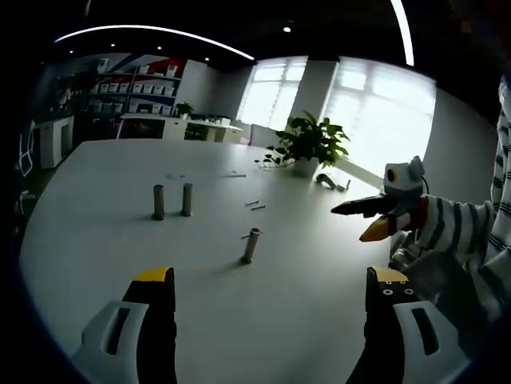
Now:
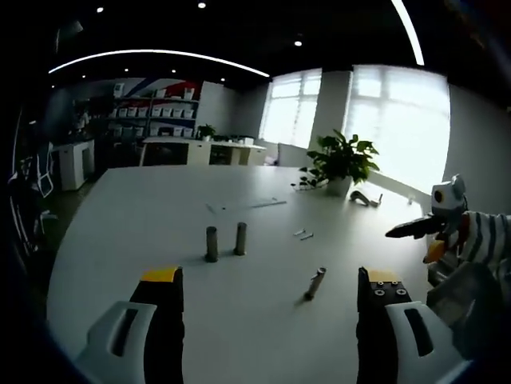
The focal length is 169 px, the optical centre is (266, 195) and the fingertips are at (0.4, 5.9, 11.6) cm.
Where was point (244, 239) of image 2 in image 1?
[190, 200]
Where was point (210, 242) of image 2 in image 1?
[157, 201]
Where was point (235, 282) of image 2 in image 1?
[175, 240]
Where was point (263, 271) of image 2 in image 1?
[204, 232]
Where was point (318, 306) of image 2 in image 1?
[254, 271]
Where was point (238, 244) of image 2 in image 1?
[184, 205]
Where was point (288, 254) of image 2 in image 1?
[234, 220]
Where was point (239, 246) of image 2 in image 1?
[186, 207]
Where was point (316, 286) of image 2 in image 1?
[252, 249]
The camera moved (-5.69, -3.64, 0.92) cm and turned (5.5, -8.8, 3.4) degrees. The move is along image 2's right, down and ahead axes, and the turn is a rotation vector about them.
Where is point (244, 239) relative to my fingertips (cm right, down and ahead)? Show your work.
Same point in image 1: (190, 200)
Lens distortion: too large to triangulate
Depth by eye: about 31.0 cm
Right of the camera: about -4.2 cm
Down from the camera: about 8.4 cm
Offset = (right, down, depth) - fingertips = (-4.2, 8.4, 31.0) - (0.4, 5.9, 11.6) = (-4.6, 2.5, 19.4) cm
Would closing now pinch that exact spot? no
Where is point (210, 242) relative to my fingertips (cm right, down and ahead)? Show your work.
Same point in image 1: (157, 201)
Lens distortion: too large to triangulate
Depth by eye: about 26.9 cm
Right of the camera: about -9.6 cm
Down from the camera: about 8.1 cm
Offset = (right, down, depth) - fingertips = (-9.6, 8.1, 26.9) - (0.4, 5.9, 11.6) = (-10.0, 2.2, 15.3) cm
Would closing now pinch that exact spot? no
